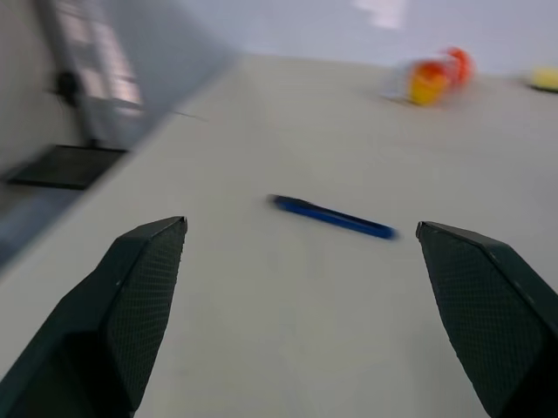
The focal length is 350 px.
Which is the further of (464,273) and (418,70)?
(418,70)

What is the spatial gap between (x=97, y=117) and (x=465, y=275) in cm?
92.7

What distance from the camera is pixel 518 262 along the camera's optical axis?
0.229 feet

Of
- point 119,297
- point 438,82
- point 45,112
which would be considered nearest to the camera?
point 119,297

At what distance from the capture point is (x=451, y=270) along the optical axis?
0.085 m

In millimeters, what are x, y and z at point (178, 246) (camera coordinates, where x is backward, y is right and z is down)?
(-97, -28, 10)

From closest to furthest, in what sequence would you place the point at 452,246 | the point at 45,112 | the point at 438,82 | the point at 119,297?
the point at 119,297
the point at 452,246
the point at 438,82
the point at 45,112

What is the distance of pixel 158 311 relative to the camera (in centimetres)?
8.0

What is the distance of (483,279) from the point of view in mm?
72

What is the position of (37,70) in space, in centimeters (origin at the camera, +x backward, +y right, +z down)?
(-77.3, -54.9, -32.0)

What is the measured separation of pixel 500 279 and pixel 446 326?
0.083 feet

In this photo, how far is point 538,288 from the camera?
0.063 m

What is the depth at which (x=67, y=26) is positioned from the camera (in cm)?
77.6

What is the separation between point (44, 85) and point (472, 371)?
0.976 metres

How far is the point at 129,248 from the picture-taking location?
0.072m

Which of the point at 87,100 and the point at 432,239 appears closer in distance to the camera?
the point at 432,239

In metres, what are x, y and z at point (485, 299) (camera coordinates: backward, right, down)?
(-0.071, 0.043, 0.019)

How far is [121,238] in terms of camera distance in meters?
0.076

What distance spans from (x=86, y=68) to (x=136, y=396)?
927mm

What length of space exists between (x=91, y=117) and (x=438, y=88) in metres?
0.764

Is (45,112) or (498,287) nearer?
(498,287)

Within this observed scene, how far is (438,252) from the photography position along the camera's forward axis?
92mm

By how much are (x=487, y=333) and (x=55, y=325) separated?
0.269 ft
